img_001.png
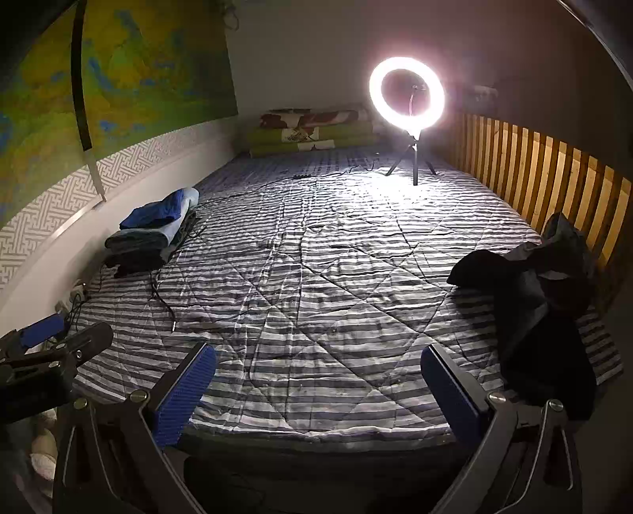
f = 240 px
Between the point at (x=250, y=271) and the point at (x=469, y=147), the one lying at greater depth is the point at (x=469, y=147).
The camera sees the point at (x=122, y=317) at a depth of 0.390 metres.
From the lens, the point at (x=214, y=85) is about 1.087 metres away.
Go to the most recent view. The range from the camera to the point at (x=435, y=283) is 0.362 metres.
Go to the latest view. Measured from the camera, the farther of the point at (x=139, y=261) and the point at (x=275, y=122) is the point at (x=275, y=122).
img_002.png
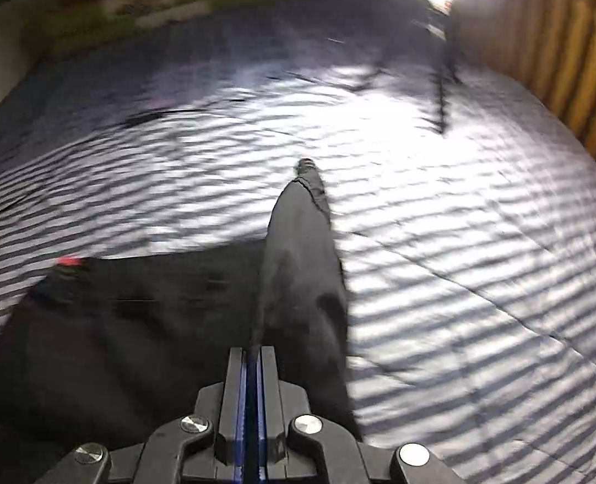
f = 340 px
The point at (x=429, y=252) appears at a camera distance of 0.287 metres.
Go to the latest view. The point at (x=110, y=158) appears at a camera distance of 0.406 metres.
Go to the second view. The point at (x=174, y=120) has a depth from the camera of 0.443 metres.
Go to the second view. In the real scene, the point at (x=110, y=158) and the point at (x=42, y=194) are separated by 0.118 metres, point to point.
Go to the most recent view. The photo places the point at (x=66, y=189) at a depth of 0.377 metres.
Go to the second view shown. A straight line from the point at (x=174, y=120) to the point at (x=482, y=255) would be 0.423 metres long.
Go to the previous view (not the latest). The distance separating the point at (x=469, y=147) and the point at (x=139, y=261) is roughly 1.196 metres.
